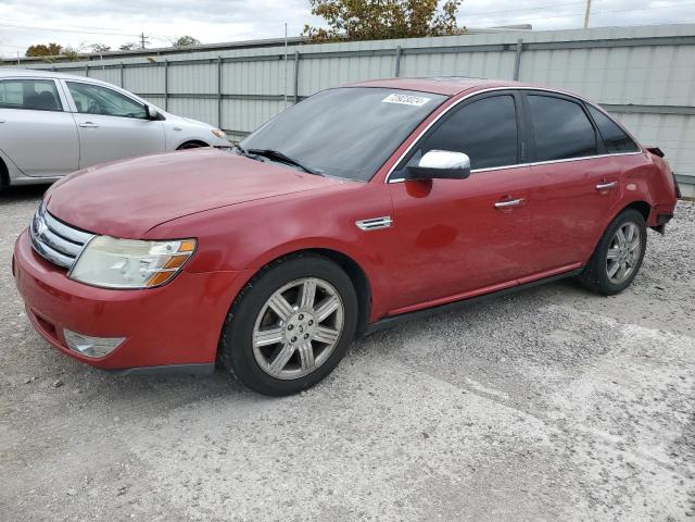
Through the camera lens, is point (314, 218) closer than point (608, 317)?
Yes

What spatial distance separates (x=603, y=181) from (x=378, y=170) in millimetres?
2027

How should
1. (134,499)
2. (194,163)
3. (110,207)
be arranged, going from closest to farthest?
(134,499)
(110,207)
(194,163)

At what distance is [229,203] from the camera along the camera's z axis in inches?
108

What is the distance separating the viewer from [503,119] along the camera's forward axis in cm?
381

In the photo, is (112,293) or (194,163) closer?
(112,293)

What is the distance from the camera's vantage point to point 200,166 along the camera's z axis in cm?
335

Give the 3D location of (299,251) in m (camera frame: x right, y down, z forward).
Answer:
(-0.23, -0.04, 2.85)

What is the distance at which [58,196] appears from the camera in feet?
10.2

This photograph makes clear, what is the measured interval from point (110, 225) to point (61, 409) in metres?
0.94

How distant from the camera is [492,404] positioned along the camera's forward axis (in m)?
3.04

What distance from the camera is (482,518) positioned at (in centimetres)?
223

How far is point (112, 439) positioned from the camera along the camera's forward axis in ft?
8.58

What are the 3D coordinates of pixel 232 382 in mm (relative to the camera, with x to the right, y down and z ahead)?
(-608, 643, 3146)

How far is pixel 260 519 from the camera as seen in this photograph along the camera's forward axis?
2170 millimetres

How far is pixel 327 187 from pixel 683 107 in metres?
7.39

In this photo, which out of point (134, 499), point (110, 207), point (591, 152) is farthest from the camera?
point (591, 152)

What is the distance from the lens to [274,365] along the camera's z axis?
114 inches

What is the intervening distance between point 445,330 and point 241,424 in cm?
168

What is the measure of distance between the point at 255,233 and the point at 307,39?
25.6 meters

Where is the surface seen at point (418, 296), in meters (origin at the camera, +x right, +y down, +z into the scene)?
(0.41, 0.20, 3.42)

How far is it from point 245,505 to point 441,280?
1747 mm
